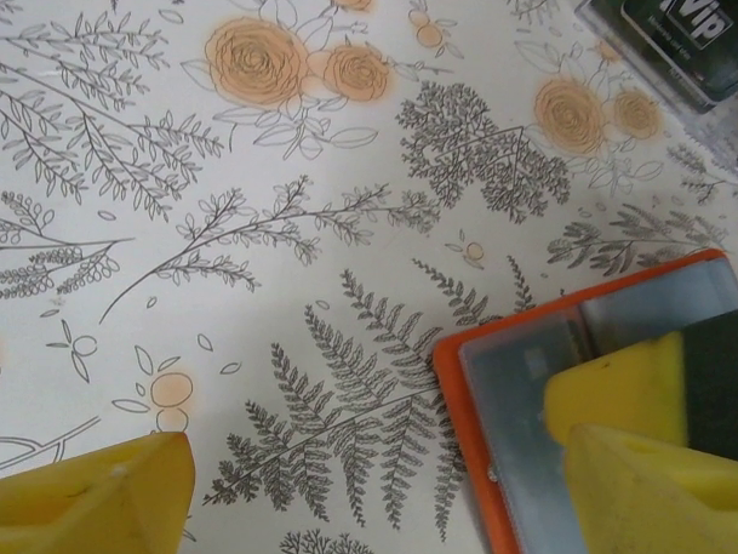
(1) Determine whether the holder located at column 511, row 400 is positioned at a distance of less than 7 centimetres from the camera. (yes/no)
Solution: No
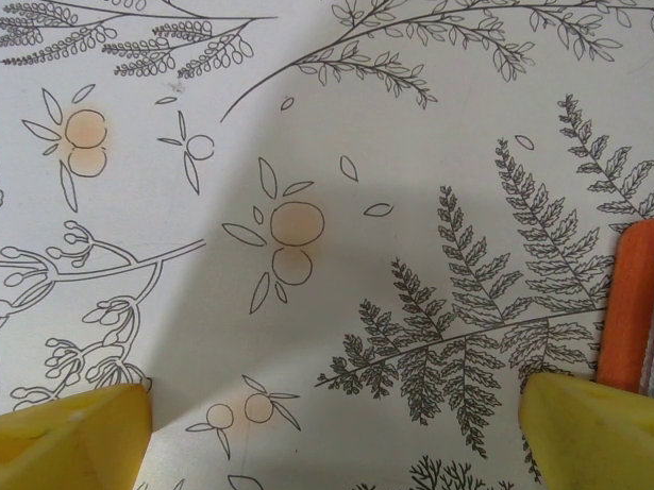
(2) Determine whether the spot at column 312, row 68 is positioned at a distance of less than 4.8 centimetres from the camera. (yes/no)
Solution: No
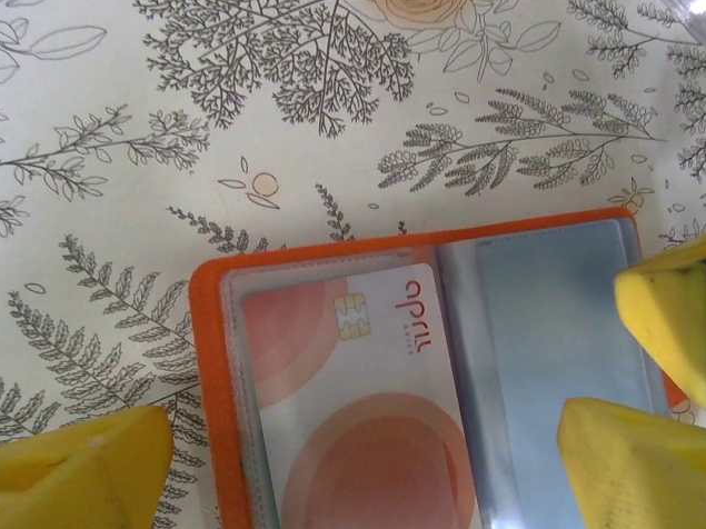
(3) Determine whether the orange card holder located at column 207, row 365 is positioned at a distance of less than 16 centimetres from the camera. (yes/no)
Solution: Yes
